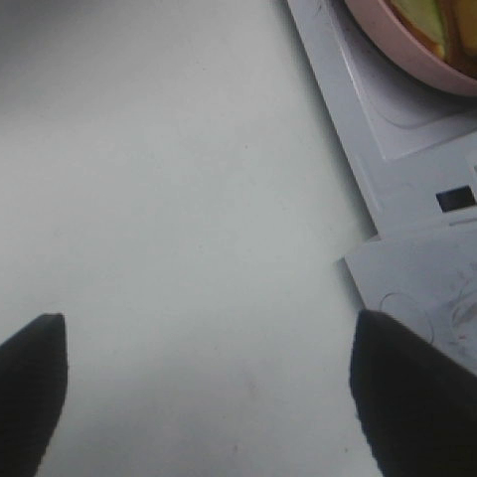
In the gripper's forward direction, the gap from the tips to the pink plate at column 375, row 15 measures 20.7cm.
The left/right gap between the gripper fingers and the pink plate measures 9.9cm right.
